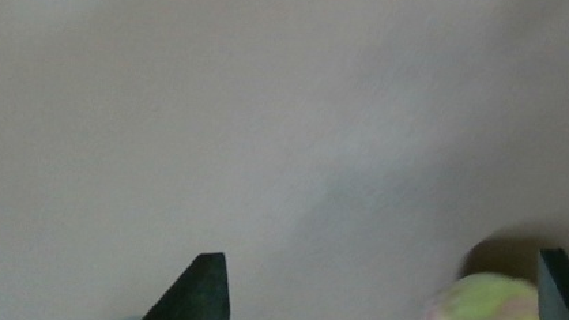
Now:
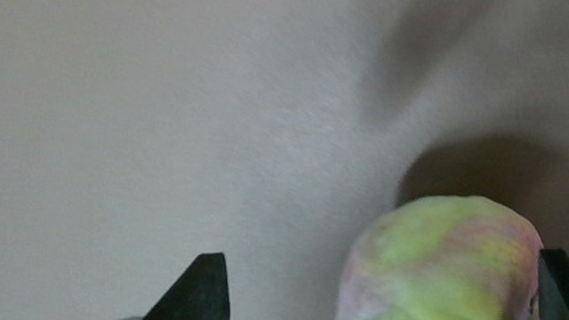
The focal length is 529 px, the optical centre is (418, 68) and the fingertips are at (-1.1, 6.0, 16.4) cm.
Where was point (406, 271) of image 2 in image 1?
out of view
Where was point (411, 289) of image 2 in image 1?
out of view
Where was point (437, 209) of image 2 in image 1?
[495, 284]
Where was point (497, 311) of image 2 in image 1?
out of view
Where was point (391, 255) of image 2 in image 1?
[462, 312]
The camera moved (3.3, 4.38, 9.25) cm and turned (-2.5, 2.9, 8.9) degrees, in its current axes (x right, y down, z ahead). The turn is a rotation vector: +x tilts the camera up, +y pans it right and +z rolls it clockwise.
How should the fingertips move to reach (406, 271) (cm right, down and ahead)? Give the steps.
Same point in image 1: out of view, so can't triangulate
Depth: about 15.2 cm
Right of the camera = (x - centre x) * depth / focal length = (406 - 418) * 15.2 / 529 = -0.3 cm
Down from the camera = (y - centre y) * depth / focal length = (271 - 68) * 15.2 / 529 = 5.8 cm
From the fingertips = (right, down, depth) - fingertips = (-0.3, 5.8, 15.2) - (-1.1, 6.0, 16.4) = (0.8, -0.2, -1.2) cm
If I closed now, would that point be between the fingertips? yes
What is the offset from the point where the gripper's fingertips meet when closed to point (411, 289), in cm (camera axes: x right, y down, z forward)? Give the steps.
Same point in image 1: out of view, so can't triangulate
Depth: about 14.9 cm
Right of the camera = (x - centre x) * depth / focal length = (411 - 418) * 14.9 / 529 = -0.2 cm
Down from the camera = (y - centre y) * depth / focal length = (289 - 68) * 14.9 / 529 = 6.2 cm
From the fingertips = (right, down, depth) - fingertips = (-0.2, 6.2, 14.9) - (-1.1, 6.0, 16.4) = (0.9, 0.2, -1.5) cm
If I closed now, would that point be between the fingertips? yes
